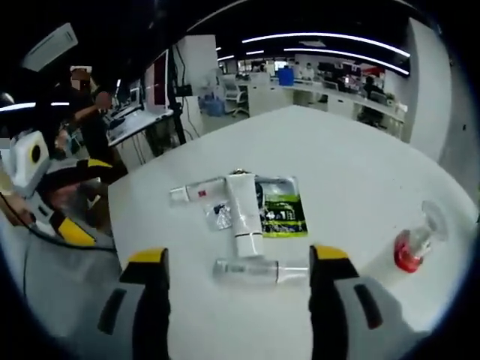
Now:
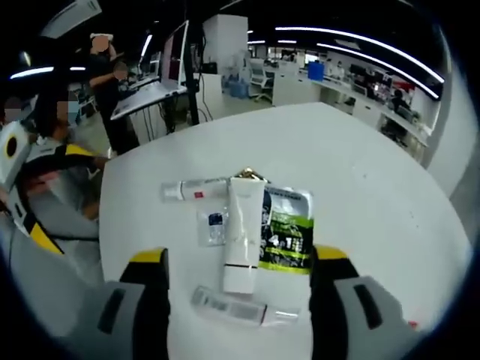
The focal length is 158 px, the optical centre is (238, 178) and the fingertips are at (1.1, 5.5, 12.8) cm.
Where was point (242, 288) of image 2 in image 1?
[254, 252]
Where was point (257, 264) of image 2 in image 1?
[261, 233]
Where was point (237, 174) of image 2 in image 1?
[230, 173]
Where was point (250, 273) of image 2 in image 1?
[258, 239]
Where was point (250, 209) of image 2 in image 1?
[246, 196]
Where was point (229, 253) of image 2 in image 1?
[237, 227]
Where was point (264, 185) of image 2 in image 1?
[253, 177]
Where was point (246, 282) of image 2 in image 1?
[256, 246]
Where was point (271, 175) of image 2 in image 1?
[258, 170]
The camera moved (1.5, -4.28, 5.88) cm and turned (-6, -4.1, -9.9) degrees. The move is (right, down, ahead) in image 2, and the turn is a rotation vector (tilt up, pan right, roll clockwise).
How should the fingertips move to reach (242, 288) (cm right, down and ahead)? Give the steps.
Match in image 1: (254, 252)
Lens distortion: too large to triangulate
Estimated depth: about 14.7 cm
Right of the camera: about 0.4 cm
Down from the camera: about 12.4 cm
Offset = (right, down, depth) - fingertips = (0.4, 12.4, 14.7) - (1.1, 5.5, 12.8) = (-0.7, 6.9, 1.9) cm
Between the fingers? no
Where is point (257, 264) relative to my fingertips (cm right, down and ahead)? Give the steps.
Match in image 1: (261, 233)
Lens distortion: too large to triangulate
Estimated depth: about 16.9 cm
Right of the camera: about 2.3 cm
Down from the camera: about 10.3 cm
Offset = (right, down, depth) - fingertips = (2.3, 10.3, 16.9) - (1.1, 5.5, 12.8) = (1.2, 4.8, 4.1) cm
Between the fingers? no
